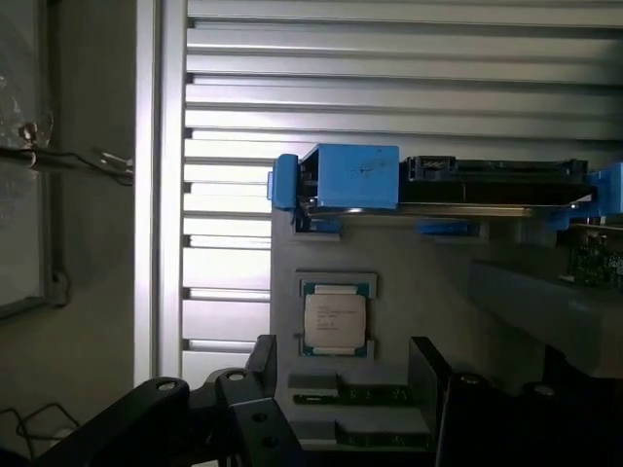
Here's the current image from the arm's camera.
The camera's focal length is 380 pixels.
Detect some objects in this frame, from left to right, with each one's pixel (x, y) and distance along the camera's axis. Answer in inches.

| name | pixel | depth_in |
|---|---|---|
| blue plastic bracket | [283, 177] | 4.6 |
| blue plastic bracket | [349, 176] | 4.8 |
| green circuit board | [387, 395] | 10.7 |
| blue plastic bracket | [459, 228] | 9.8 |
| black circuit board | [590, 266] | 9.2 |

